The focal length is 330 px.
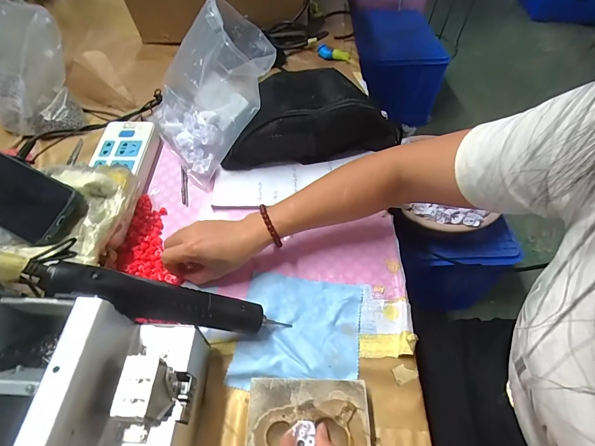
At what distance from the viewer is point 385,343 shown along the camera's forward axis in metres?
0.39

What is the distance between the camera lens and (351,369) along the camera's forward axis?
364 mm

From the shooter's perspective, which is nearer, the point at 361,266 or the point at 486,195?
the point at 486,195

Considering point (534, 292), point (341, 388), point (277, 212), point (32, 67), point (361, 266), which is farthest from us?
point (32, 67)

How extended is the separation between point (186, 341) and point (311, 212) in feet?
0.62

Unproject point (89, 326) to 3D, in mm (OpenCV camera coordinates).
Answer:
(-154, 77, 248)

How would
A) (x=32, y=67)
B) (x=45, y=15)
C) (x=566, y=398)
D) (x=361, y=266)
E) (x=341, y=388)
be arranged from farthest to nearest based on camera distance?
(x=32, y=67) → (x=45, y=15) → (x=361, y=266) → (x=341, y=388) → (x=566, y=398)

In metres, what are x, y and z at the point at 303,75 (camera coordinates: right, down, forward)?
(0.010, -0.245, 0.557)

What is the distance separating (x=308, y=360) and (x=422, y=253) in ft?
2.07

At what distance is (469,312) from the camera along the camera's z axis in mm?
1301

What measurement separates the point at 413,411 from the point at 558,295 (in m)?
0.19

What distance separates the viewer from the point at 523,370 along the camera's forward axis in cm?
25.3

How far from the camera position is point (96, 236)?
39.3 cm

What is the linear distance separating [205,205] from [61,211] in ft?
0.59

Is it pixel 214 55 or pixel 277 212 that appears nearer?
pixel 277 212

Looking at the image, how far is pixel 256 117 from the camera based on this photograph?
0.50 metres

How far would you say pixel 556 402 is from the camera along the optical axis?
225mm

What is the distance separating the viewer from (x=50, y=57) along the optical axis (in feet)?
1.88

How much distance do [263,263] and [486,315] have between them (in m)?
1.18

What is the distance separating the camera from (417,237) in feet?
2.86

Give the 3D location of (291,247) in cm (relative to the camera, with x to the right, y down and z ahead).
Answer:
(-0.8, 3.3, 45.6)

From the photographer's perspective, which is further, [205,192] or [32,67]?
[32,67]

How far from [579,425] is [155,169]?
1.935 feet
